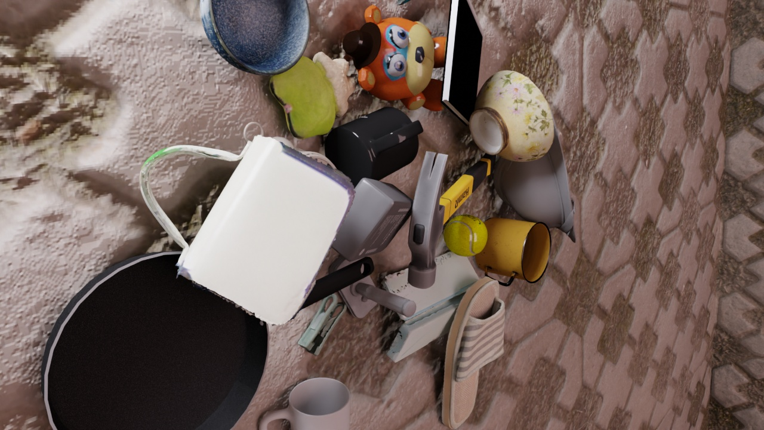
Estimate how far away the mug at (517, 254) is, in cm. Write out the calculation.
Edge pixels: (474, 256), (546, 269)
Physical span parallel to the image plane ≈ 12.1 cm
Span in pixels = sqrt((546 - 474)^2 + (269 - 256)^2) = 73 px
Focal length ≈ 550 px
Distance from the camera = focal length * physical span / span in pixels = 550 * 12.1 / 73 = 91.2 cm
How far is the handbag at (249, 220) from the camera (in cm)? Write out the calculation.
Edge pixels: (142, 165), (324, 258)
Physical span parallel to the image plane ≈ 18.5 cm
Span in pixels = sqrt((324 - 142)^2 + (258 - 165)^2) = 204 px
Distance from the camera = focal length * physical span / span in pixels = 550 * 18.5 / 204 = 49.9 cm
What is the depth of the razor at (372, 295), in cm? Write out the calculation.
Edge pixels: (330, 264), (411, 315)
Physical span parallel to the image plane ≈ 11.8 cm
Span in pixels = sqrt((411 - 330)^2 + (315 - 264)^2) = 96 px
Distance from the camera = focal length * physical span / span in pixels = 550 * 11.8 / 96 = 67.6 cm
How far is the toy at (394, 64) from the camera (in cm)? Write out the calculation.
Edge pixels: (376, 6), (376, 97)
Physical span parallel to the image plane ≈ 11.4 cm
Span in pixels = 97 - 6 = 91 px
Distance from the camera = focal length * physical span / span in pixels = 550 * 11.4 / 91 = 68.9 cm
